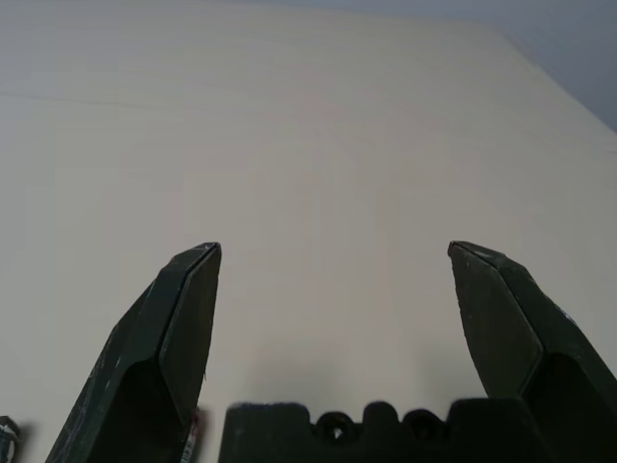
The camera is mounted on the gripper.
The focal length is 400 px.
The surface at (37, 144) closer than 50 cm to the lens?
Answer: yes
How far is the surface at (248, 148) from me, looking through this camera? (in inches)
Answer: 13.4
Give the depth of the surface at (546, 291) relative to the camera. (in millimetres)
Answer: 229
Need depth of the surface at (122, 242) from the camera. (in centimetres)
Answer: 23.9
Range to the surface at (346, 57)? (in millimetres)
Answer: 566
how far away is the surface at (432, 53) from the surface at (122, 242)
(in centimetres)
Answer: 55.3
